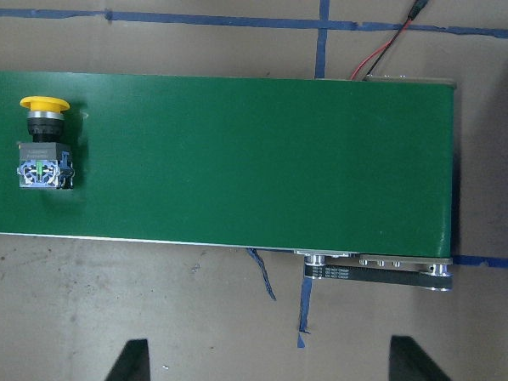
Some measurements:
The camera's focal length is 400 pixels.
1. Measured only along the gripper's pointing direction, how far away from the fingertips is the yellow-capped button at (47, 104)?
Looks like 19.8 cm.
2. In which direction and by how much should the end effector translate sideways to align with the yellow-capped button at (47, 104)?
Maybe 17.8 cm left.
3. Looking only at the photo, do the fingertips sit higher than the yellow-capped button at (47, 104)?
No.
